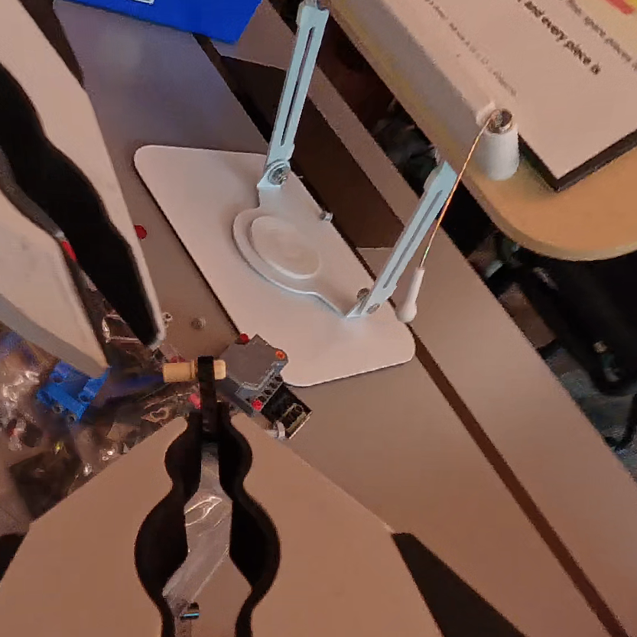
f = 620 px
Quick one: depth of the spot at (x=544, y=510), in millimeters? 482 millimeters
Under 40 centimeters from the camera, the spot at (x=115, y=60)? nope
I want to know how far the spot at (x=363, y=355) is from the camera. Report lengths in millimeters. 478 millimeters
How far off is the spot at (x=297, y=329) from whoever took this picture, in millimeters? 454 millimeters
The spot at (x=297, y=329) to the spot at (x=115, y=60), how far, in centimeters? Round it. 30 centimeters
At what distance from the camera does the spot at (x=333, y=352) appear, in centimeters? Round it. 46 centimeters
